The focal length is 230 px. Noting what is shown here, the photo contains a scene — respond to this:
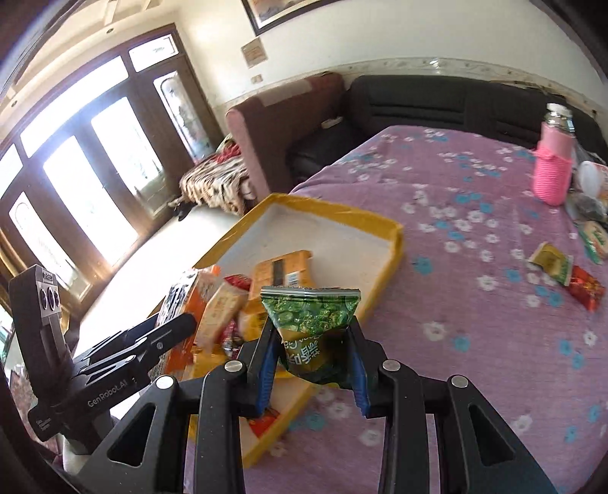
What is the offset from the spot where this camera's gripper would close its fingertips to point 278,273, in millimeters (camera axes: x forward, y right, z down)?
(137, -37, -24)

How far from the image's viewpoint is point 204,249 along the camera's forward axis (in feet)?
5.98

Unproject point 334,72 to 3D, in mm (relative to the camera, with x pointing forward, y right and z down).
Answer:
(1396, 196, -1499)

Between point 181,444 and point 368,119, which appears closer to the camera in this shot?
point 181,444

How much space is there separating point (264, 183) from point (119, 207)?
6.867 ft

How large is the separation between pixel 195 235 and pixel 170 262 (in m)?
0.36

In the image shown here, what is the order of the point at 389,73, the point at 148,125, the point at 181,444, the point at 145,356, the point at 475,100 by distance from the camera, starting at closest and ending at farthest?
the point at 181,444 → the point at 145,356 → the point at 475,100 → the point at 389,73 → the point at 148,125

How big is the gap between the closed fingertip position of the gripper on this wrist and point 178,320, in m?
0.11

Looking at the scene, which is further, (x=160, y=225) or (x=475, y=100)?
(x=160, y=225)

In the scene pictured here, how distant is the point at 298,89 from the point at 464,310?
5.004 ft

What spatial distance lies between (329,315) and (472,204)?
320 mm

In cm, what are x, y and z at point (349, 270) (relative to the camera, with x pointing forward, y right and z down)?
(28.2, 4.7, 1.0)

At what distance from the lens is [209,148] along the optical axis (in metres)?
2.78

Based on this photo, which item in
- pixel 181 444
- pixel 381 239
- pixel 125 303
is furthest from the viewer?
pixel 125 303

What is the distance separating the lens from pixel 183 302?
17.7 cm

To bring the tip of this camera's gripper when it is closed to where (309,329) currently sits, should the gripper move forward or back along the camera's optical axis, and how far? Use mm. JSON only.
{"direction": "back", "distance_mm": 31}

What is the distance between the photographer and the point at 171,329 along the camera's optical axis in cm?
15.1

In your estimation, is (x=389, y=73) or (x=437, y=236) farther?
(x=389, y=73)

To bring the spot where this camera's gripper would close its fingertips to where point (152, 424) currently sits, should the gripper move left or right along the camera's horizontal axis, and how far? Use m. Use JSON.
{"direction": "left", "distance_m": 0.048}

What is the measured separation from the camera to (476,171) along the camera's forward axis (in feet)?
1.17

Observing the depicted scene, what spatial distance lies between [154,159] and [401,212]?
306.5 centimetres

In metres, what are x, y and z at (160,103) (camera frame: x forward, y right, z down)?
(1.953, -1.860, -1.972)

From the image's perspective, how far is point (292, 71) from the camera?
5.268 ft

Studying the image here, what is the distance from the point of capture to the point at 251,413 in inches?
2.52

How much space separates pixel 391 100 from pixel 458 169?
117.5 centimetres

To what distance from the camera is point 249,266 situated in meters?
0.33

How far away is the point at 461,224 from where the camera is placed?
281 millimetres
